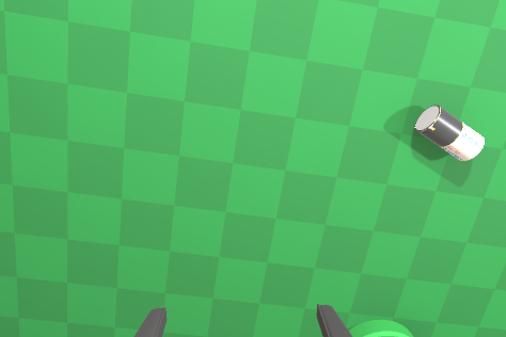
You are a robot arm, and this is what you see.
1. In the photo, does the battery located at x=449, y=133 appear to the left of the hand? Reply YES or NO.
NO
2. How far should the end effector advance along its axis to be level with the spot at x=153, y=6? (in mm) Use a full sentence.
The approach-axis offset between the TCP and the spot at x=153, y=6 is 190 mm.
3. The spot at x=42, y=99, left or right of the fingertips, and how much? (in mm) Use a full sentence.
The lateral offset of the spot at x=42, y=99 from the gripper fingertips is 164 mm to the left.
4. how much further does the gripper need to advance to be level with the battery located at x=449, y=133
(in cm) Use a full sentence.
The forward offset of the battery located at x=449, y=133 from the gripper's fingertips along the approach axis is 17.0 cm.
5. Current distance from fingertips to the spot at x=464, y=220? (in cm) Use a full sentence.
Measured from the fingertips, the spot at x=464, y=220 is 29.9 cm away.
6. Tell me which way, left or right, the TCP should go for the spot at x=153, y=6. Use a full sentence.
The lateral correction needed for the spot at x=153, y=6 is to the left.
